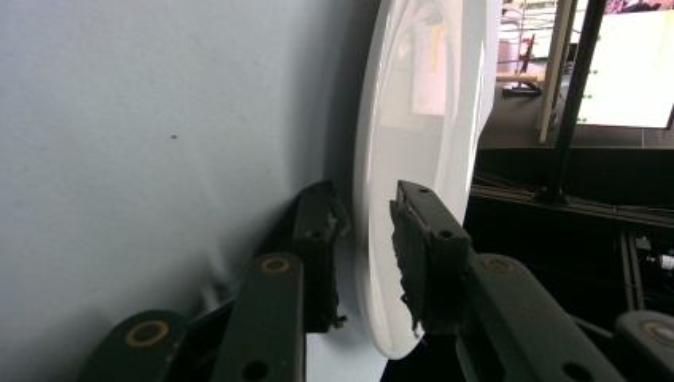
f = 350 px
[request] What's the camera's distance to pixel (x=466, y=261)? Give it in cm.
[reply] around 7.5cm
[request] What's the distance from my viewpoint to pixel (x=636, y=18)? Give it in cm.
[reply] around 135.0cm
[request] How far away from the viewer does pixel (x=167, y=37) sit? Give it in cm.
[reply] around 6.1cm
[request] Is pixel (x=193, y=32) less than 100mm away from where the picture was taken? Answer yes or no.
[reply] yes
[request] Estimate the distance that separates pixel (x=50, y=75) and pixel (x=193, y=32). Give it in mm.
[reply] around 26mm
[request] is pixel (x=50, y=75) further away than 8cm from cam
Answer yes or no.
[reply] no
